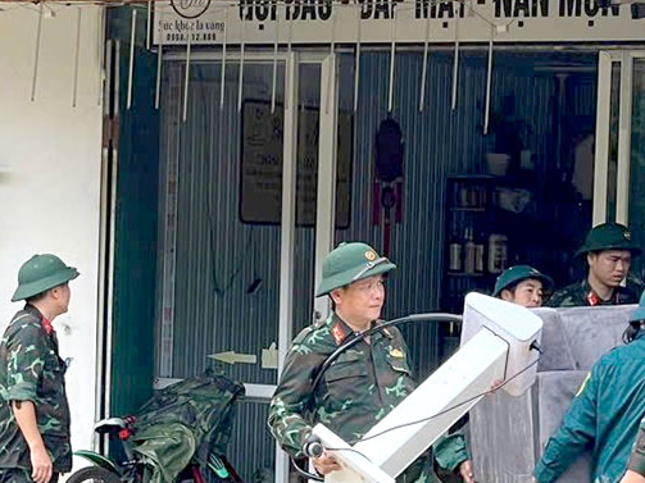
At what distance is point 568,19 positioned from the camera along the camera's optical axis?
11.5 meters

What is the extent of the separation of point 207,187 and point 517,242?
2.11 meters

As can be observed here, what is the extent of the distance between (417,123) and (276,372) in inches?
73.0

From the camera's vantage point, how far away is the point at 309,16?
39.6ft

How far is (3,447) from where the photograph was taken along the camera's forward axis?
31.5 feet

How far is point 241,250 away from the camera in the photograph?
12.7 meters

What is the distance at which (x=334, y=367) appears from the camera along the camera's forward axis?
8.19m

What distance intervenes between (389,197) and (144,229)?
5.21 ft

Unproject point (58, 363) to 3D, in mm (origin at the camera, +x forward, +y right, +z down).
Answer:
(9732, -1253, 577)

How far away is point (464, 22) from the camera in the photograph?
38.6ft

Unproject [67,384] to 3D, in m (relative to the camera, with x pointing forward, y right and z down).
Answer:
(12.54, -1.56, 0.88)

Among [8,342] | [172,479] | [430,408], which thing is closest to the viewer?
[430,408]

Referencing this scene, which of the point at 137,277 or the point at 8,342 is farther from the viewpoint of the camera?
the point at 137,277

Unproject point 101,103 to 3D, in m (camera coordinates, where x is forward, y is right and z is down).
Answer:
(12.20, -1.31, -0.82)

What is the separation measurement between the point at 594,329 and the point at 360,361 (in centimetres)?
202

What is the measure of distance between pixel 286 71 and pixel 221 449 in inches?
90.3

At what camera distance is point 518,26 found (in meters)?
11.6

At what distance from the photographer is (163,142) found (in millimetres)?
12710

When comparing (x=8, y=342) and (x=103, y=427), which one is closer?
(x=8, y=342)

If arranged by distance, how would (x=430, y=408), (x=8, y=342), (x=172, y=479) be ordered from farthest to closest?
(x=172, y=479), (x=8, y=342), (x=430, y=408)

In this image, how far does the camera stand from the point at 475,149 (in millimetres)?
13482

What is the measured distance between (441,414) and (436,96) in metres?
5.47

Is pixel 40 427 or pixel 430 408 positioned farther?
pixel 40 427
